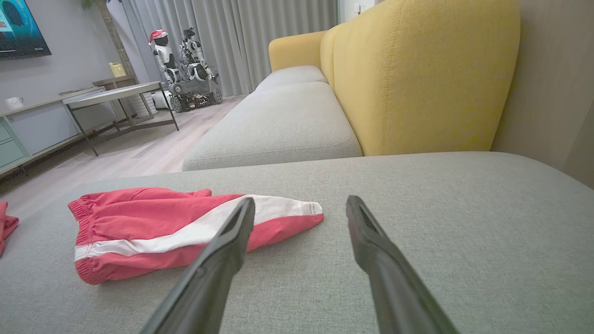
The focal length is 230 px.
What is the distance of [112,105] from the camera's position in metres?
2.47

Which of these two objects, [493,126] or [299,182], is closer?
[299,182]

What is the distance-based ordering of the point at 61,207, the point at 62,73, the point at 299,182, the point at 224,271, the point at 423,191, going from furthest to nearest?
the point at 62,73
the point at 61,207
the point at 299,182
the point at 423,191
the point at 224,271

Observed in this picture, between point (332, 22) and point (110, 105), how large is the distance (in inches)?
117.89

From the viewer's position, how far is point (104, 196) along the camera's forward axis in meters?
0.35

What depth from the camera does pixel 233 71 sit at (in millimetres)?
3531

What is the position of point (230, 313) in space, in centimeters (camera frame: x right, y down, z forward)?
(-6.4, 12.3, 21.8)

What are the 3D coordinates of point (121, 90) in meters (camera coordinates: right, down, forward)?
(-1.556, -0.846, 1.975)

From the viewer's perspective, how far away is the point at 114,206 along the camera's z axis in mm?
290

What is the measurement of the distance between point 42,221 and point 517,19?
101.9cm

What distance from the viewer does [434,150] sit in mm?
573

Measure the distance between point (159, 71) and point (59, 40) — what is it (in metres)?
1.36

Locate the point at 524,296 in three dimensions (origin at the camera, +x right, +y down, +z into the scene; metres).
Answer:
(0.202, 0.098, 0.193)

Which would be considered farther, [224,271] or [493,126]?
[493,126]

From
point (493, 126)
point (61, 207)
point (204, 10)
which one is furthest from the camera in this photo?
point (204, 10)

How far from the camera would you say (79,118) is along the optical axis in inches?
81.57

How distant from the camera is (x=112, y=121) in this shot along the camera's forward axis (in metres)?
2.47

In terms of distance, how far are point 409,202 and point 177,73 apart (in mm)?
3906

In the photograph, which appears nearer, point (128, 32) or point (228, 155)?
point (228, 155)

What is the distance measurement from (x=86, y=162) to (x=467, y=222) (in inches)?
100.40

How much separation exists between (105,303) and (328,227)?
0.27 m

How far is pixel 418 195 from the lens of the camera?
1.076 feet

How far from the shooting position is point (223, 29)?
324.6 centimetres
